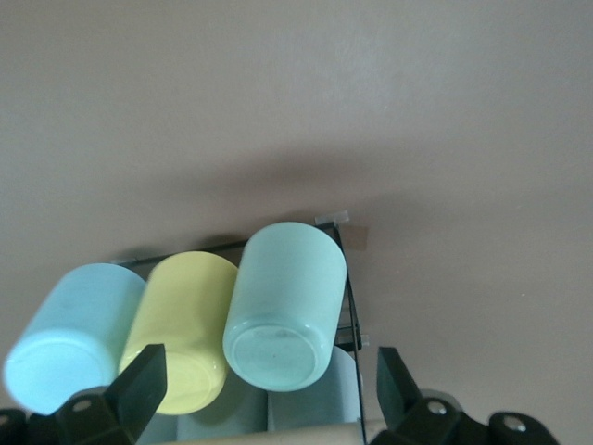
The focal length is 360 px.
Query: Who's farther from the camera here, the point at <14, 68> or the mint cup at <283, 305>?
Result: point at <14, 68>
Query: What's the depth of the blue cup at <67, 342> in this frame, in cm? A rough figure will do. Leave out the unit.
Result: 20
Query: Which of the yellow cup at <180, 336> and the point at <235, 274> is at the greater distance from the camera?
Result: point at <235, 274>
